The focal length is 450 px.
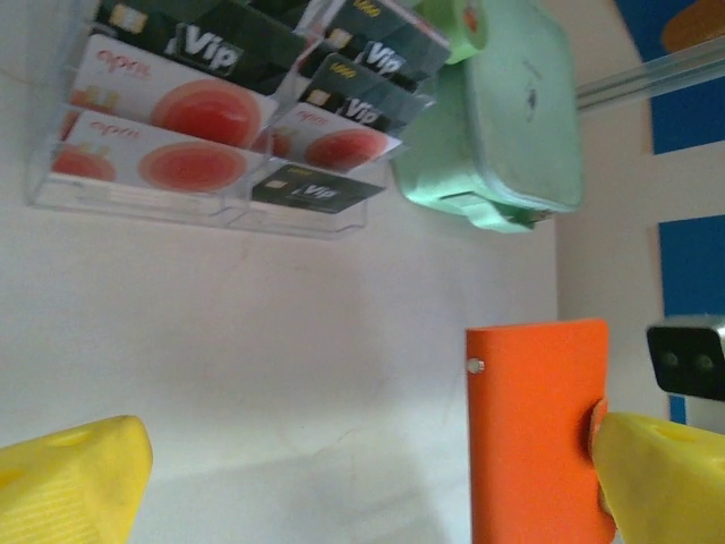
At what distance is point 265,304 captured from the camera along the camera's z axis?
29.4cm

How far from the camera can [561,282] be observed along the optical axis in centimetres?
76.4

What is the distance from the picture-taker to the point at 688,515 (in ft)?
0.222

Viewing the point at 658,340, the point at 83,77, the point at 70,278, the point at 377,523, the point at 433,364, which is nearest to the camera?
the point at 83,77

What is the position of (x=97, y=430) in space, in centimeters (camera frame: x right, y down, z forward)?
(-5.0, 3.0, 8.3)

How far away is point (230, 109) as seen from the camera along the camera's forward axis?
0.216m

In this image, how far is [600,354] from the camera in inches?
7.83

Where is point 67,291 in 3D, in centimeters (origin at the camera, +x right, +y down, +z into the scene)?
(-14.2, 1.0, 21.2)

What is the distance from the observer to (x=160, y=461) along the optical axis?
23.7 cm

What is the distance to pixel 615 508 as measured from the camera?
0.087 m

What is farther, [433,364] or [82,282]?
[433,364]

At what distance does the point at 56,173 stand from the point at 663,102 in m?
0.824

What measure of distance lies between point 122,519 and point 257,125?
0.630 feet

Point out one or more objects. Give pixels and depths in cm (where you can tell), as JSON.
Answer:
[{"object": "orange card holder", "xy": [535, 436], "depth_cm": 18.2}, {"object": "clear acrylic rack", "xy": [170, 187]}]

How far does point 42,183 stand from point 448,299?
1.156 feet

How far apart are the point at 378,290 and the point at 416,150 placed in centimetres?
12.6

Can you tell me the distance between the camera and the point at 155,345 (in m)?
0.240

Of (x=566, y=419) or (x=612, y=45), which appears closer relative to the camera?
(x=566, y=419)
